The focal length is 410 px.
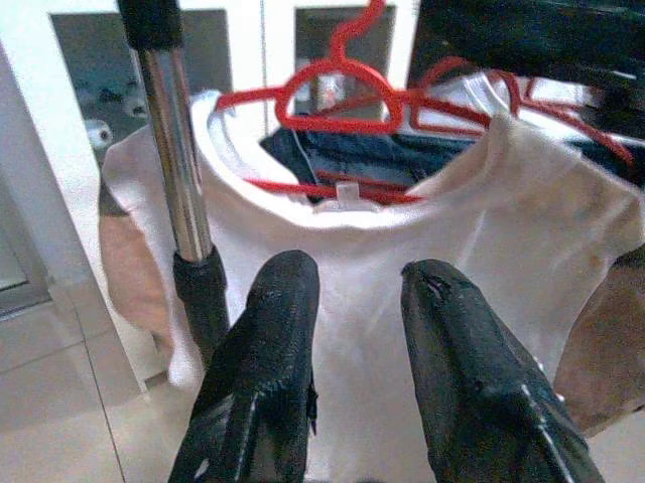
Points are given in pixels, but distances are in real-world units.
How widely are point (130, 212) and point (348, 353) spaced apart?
7.86 inches

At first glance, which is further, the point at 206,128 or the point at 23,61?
the point at 23,61

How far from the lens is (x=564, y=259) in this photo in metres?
0.256

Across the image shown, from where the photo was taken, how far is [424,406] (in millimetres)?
79

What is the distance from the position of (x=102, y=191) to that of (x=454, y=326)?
300 millimetres

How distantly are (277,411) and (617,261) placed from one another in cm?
26.6

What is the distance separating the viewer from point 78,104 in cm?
59.3

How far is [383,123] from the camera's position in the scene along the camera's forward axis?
0.244 m

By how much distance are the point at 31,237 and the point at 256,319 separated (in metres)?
1.266

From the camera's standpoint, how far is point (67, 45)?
1.787ft

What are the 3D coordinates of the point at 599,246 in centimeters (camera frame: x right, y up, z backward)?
(16.6, -0.2, -24.6)

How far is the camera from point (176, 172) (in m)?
0.208

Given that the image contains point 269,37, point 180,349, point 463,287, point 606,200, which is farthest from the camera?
point 269,37

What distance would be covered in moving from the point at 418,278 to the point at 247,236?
0.200 m

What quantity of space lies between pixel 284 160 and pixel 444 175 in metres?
0.112

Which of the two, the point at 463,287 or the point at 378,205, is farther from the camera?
the point at 378,205

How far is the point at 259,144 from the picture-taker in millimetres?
288

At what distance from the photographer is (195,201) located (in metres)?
0.223

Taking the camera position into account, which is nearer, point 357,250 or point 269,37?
point 357,250

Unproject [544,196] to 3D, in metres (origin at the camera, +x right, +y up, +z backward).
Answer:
(0.127, 0.027, -0.236)

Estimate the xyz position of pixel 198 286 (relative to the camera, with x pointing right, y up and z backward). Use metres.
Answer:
(-0.080, -0.027, -0.254)

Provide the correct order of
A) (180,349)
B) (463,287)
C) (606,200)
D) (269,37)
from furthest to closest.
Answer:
(269,37), (180,349), (606,200), (463,287)

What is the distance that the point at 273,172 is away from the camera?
279 mm
